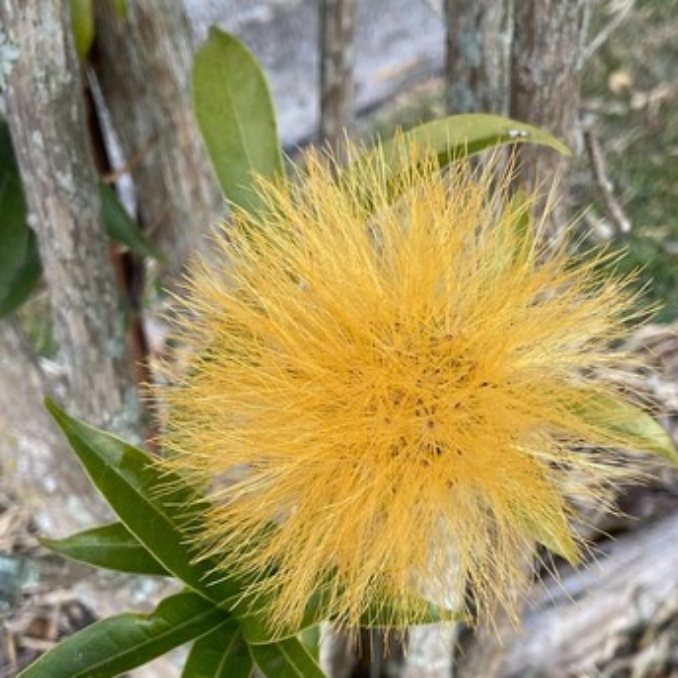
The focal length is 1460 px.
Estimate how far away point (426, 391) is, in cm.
30.6
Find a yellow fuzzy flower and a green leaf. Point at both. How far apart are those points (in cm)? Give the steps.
Yellow fuzzy flower: pixel (393, 391), depth ≈ 30.7 cm
Green leaf: pixel (160, 517), depth ≈ 33.4 cm
Offset in the image plane ≈ 5.9 cm
Depth offset = 33.4 − 30.7 = 2.7 cm
Distance = √(offset in the image plane² + depth offset²) = √(5.9² + 2.7²) = 6.5 cm
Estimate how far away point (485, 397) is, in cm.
30.7
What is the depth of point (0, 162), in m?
0.399
